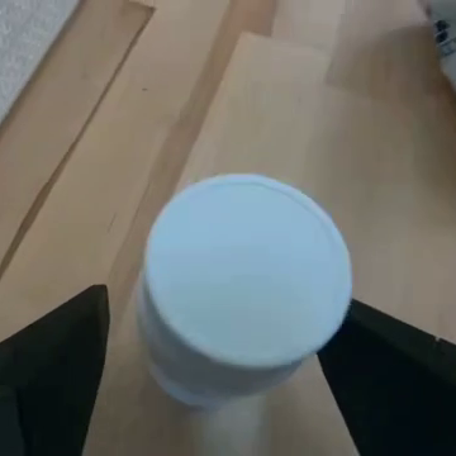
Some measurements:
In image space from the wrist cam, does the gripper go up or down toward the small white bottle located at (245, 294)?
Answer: Looks like up.
